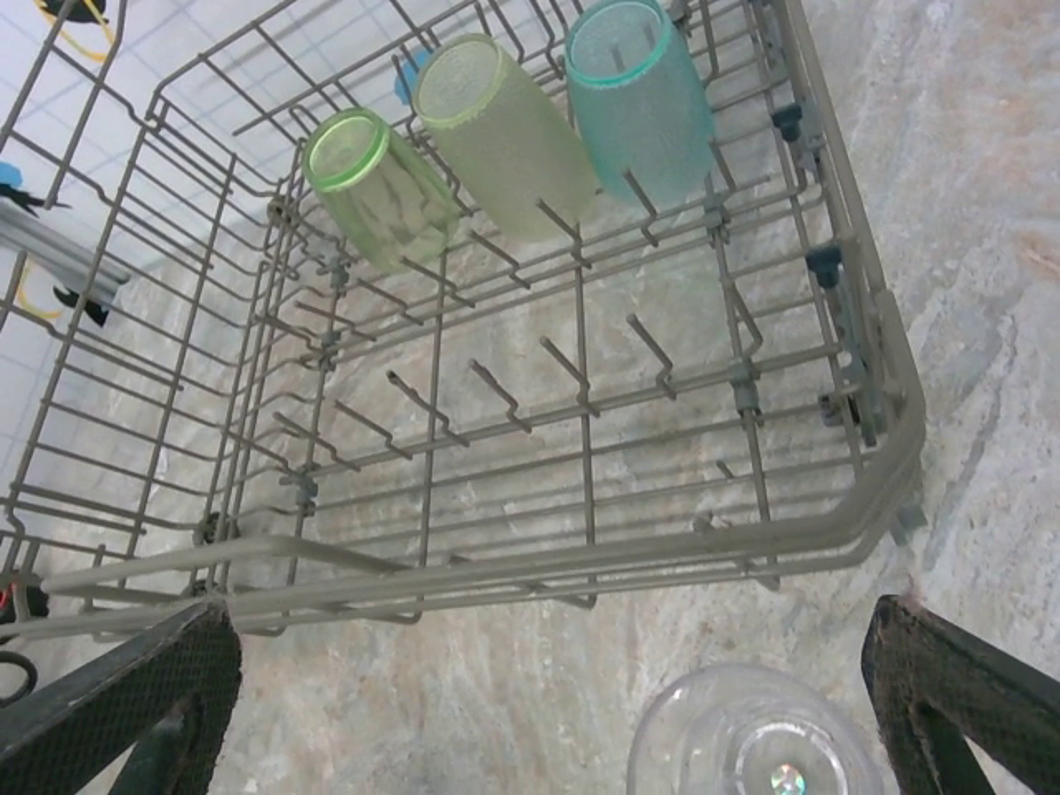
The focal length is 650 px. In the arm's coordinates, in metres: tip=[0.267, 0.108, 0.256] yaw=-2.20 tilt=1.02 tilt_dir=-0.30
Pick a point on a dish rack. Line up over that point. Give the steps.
Dish rack: pixel (656, 396)
Where the gripper would land: (810, 704)
Gap right in the picture ≈ -0.055 m
Gap up in the picture ≈ 0.167 m
Picture right, in the arm's axes = (cos(yaw), sin(yaw)) = (cos(-2.20), sin(-2.20)) = (-0.589, -0.808)
Picture up, in the arm's axes = (-sin(yaw), cos(yaw)) = (0.808, -0.589)
Move = gap right × picture right + gap up × picture up = -0.055 × (-0.589, -0.808) + 0.167 × (0.808, -0.589) = (0.167, -0.054) m
Goal = tip + move = (0.267, 0.108) + (0.167, -0.054) = (0.434, 0.054) m
Distance to move = √(0.167² + (-0.054)²) = 0.176 m
Lined up already (within 0.02 m)? 0.176 ≥ 0.02, so no
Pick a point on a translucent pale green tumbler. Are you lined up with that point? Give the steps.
Translucent pale green tumbler: pixel (381, 191)
Where the gripper would land: (810, 704)
Gap right in the picture ≈ -0.190 m
Gap up in the picture ≈ 0.301 m
Picture right, in the arm's axes = (cos(yaw), sin(yaw)) = (cos(-2.20), sin(-2.20)) = (-0.589, -0.808)
Picture up, in the arm's axes = (-sin(yaw), cos(yaw)) = (0.808, -0.589)
Move = gap right × picture right + gap up × picture up = -0.190 × (-0.589, -0.808) + 0.301 × (0.808, -0.589) = (0.355, -0.024) m
Goal = tip + move = (0.267, 0.108) + (0.355, -0.024) = (0.622, 0.084) m
Distance to move = √(0.355² + (-0.024)²) = 0.356 m
Lined up (within 0.02 m)? 0.356 ≥ 0.02, so no
